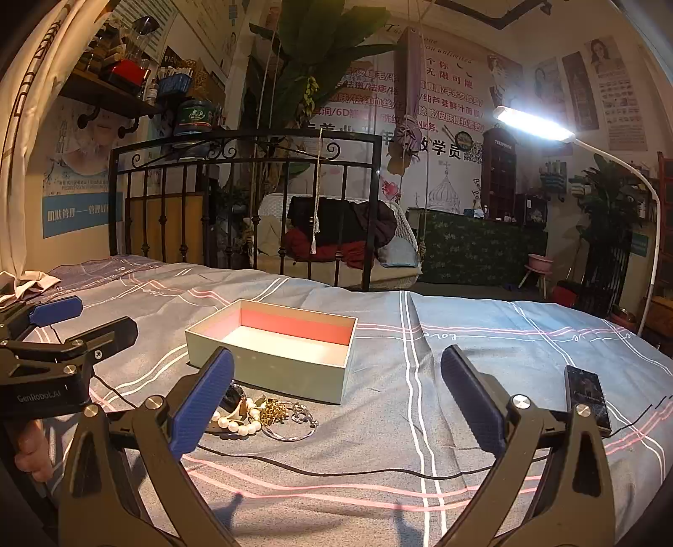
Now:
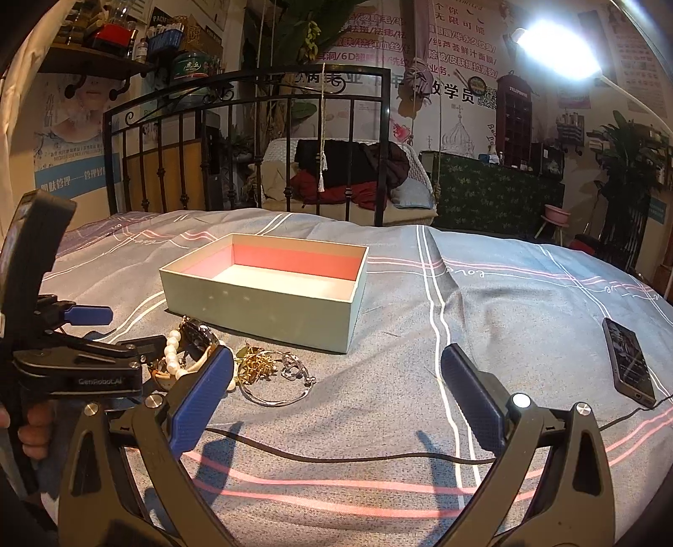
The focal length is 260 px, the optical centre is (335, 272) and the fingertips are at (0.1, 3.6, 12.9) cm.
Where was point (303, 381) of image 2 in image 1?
[309, 423]
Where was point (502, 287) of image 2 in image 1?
[469, 348]
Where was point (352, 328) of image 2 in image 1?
[344, 385]
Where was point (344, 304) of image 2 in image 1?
[339, 369]
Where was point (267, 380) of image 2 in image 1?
[281, 422]
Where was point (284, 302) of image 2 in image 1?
[290, 364]
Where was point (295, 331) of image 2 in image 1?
[301, 387]
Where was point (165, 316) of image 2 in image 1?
[187, 368]
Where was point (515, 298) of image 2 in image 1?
[480, 357]
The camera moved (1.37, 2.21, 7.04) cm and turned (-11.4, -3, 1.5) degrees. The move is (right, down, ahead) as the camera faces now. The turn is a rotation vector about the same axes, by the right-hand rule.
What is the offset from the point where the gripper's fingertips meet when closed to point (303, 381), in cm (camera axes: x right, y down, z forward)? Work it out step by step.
Same point in image 1: (309, 423)
Lens distortion: large, but it has little effect on this depth
With the camera's turn undone = (309, 423) rotated by (11.4, 3, -1.5) degrees = (327, 360)
Parallax in x = 327 - 303 = 24 px
Pixels from centre = 327 - 335 = -8 px
Depth = (focal length * move right - pixels from centre * move ahead) / parallax = (260 * 1.37 - (-8) * 7.04) / 24 = (356.2 - (-56.32)) / 24 = 412.52 / 24 = 17.2 cm
Right of the camera ≈ -2.2 cm
Down from the camera ≈ 7.7 cm
From the fingertips = (right, down, depth) - fingertips = (-2.2, 7.7, 17.2) - (0.1, 3.6, 12.9) = (-2.3, 4.1, 4.3) cm
Would the fingertips close on that exact spot? no
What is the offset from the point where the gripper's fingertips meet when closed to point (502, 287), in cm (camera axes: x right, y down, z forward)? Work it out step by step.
Same point in image 1: (469, 348)
Lens distortion: too large to triangulate
Estimated depth ≈ 28.6 cm
Right of the camera ≈ 21.7 cm
Down from the camera ≈ 1.9 cm
From the fingertips = (right, down, depth) - fingertips = (21.7, 1.9, 28.6) - (0.1, 3.6, 12.9) = (21.6, -1.7, 15.7) cm
Would the fingertips close on that exact spot? no
